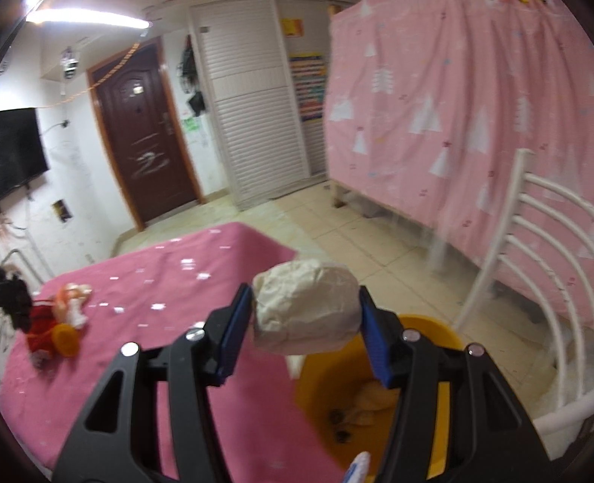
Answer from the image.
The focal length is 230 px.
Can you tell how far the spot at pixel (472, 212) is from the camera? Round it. 30 in
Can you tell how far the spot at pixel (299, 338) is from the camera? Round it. 4 in
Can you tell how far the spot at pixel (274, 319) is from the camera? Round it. 4 in
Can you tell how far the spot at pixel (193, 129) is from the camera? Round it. 82 in
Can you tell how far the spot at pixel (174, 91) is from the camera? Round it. 70 in
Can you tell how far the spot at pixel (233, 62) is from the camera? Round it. 57 in
